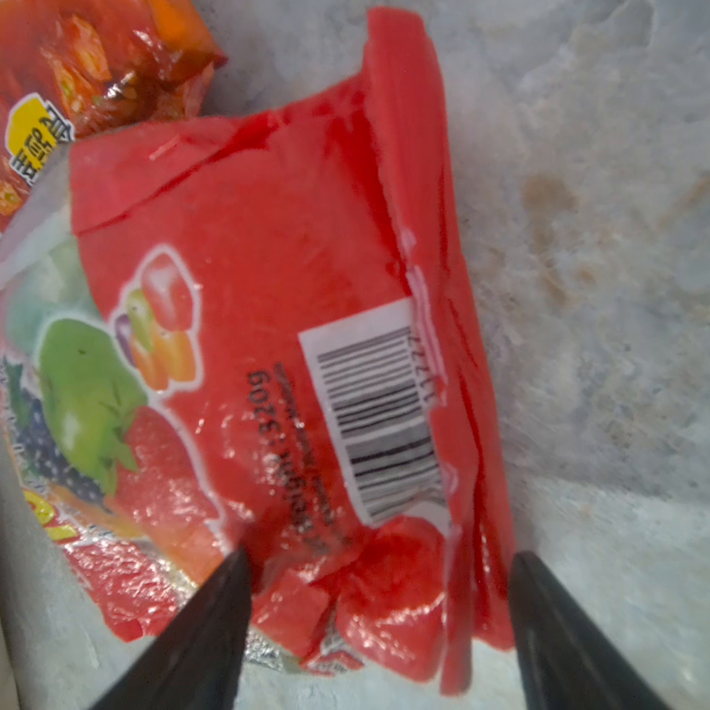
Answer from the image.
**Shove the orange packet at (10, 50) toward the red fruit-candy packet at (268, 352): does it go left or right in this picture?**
right

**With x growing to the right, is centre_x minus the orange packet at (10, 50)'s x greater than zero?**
yes

